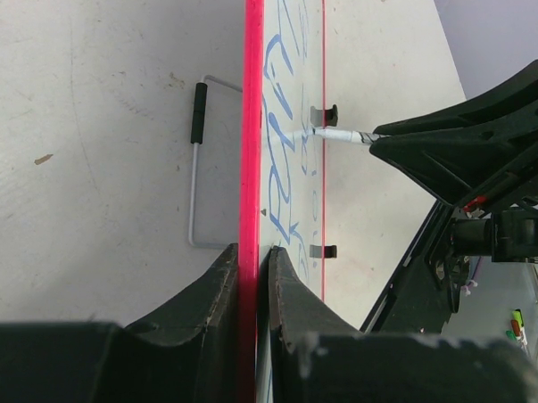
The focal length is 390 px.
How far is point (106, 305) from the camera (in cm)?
27.9
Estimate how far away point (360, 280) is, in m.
0.485
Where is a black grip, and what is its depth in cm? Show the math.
Position in the image: (201, 87)
Opposite edges: (196, 141), (202, 82)
Size in pixels = √((202 − 196)² + (141 − 82)²) = 59 px
Actual size ≈ 5.4 cm
Distance = focal length × actual size / size in pixels = 390 × 5.4 / 59 = 35.7 cm
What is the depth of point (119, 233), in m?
0.288
